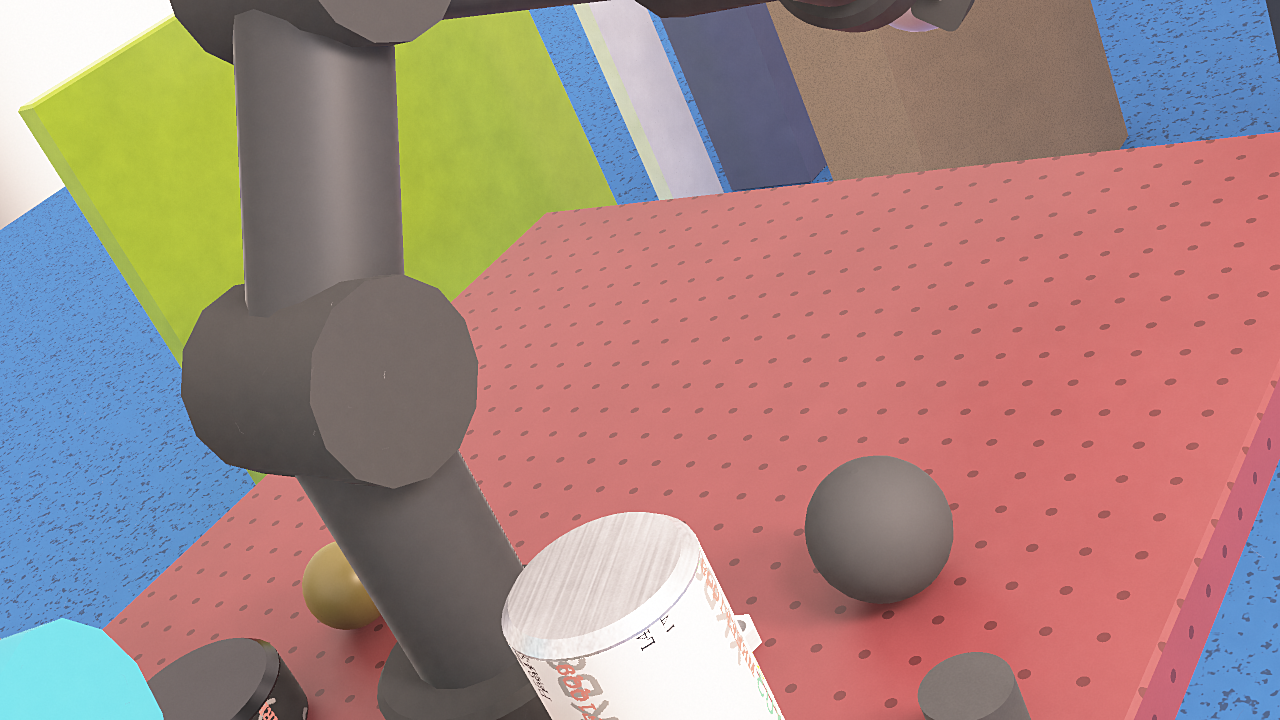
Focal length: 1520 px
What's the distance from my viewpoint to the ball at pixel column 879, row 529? 55.7 cm.
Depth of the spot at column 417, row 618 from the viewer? 57.8 cm.
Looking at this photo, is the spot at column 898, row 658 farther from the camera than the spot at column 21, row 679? Yes.
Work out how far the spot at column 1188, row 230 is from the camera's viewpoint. 73.5 cm.
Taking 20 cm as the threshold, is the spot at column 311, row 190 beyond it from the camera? Yes.
